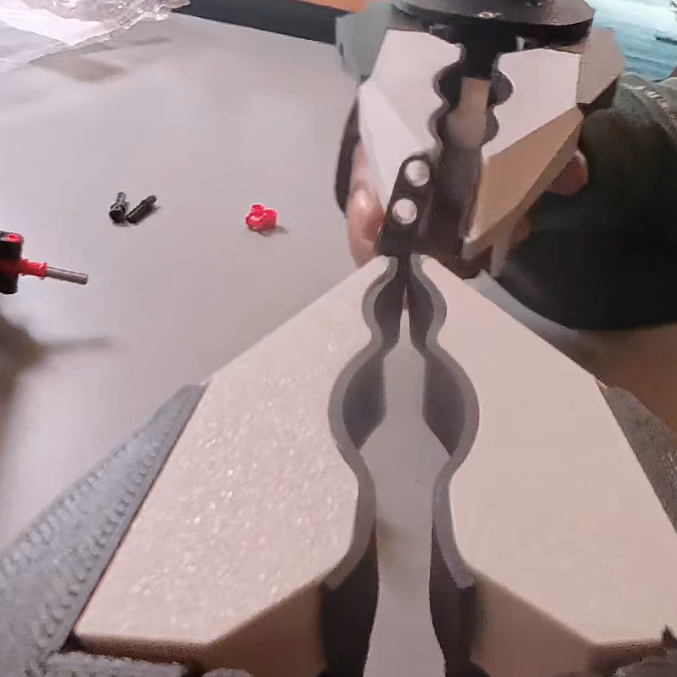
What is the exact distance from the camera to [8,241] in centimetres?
27.0

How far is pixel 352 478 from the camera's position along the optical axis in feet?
0.27

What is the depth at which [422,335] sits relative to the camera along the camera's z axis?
0.13m

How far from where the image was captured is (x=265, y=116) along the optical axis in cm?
49.8

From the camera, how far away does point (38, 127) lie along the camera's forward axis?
0.43 meters
